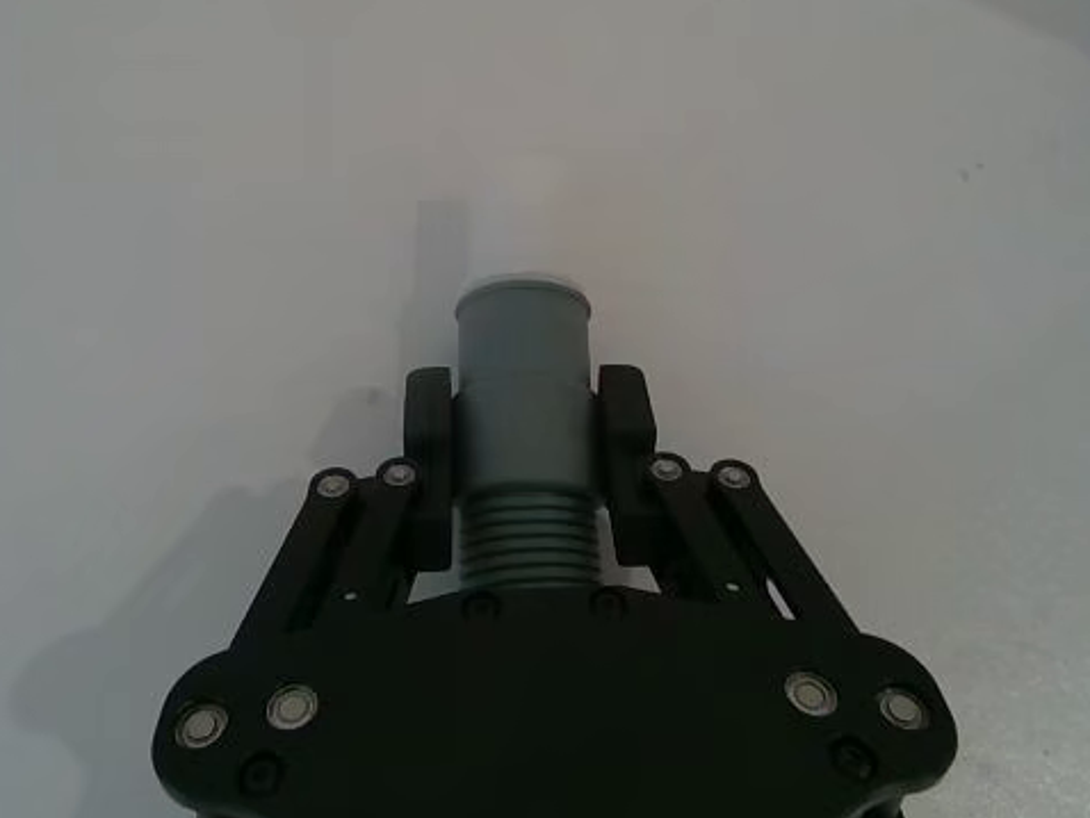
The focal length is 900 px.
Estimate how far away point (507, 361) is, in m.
0.157
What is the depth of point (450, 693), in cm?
9.4
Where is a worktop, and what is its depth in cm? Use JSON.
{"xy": [110, 87], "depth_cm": 21.2}
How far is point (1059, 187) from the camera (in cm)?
21.1
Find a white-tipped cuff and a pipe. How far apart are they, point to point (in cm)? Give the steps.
White-tipped cuff: pixel (518, 342), depth ≈ 15.9 cm
Pipe: pixel (523, 532), depth ≈ 14.4 cm
Gap across the image ≈ 2.9 cm
Depth gap = 15.9 − 14.4 = 1.5 cm
Straight-line distance = √(gap across the image² + depth gap²) = √(2.9² + 1.5²) = 3.3 cm
